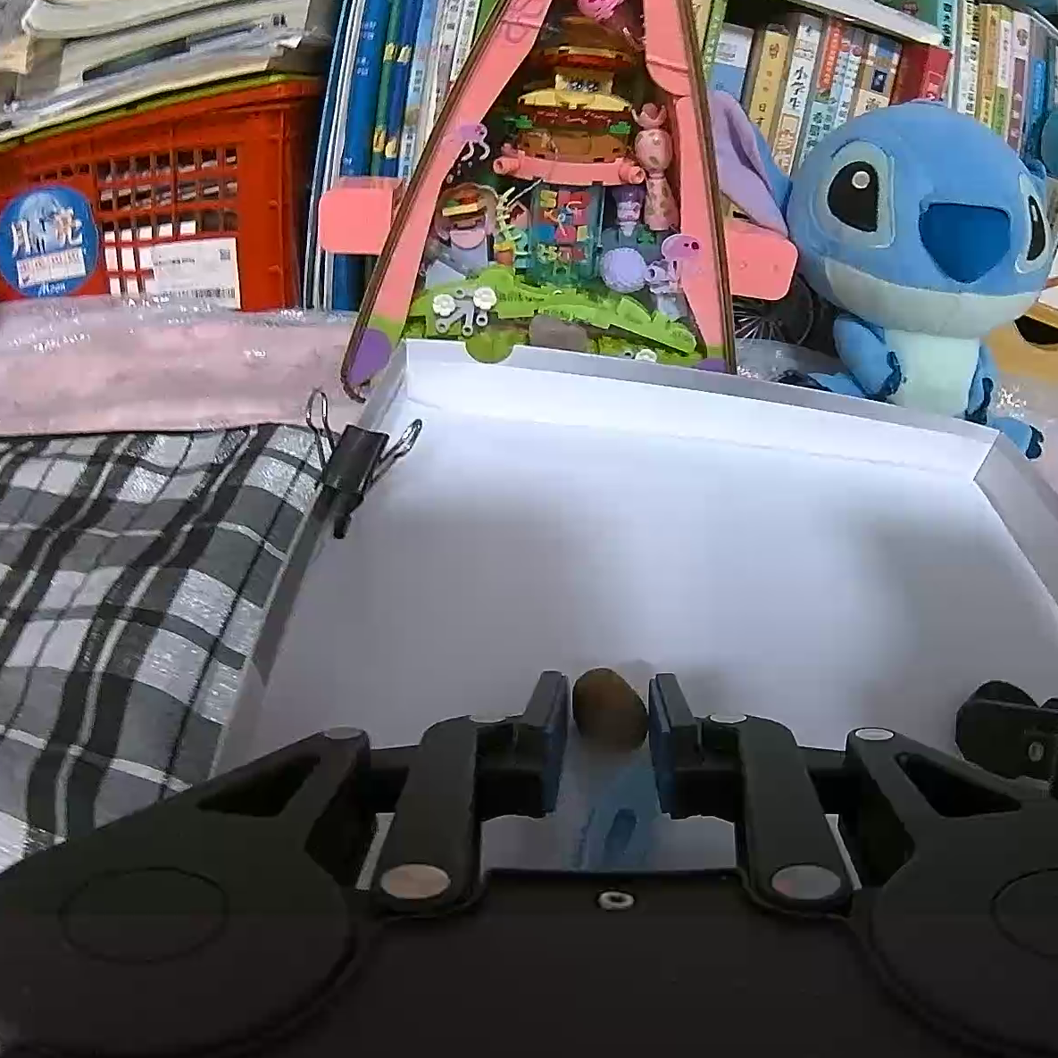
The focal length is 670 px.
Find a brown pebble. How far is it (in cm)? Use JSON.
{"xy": [611, 716], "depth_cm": 16.5}
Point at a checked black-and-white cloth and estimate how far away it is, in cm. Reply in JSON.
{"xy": [90, 583], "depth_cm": 16.1}
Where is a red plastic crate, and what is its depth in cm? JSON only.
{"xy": [209, 164], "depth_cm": 27.4}
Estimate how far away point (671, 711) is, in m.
0.114
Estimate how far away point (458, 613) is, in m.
0.190
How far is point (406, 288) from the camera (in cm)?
26.0
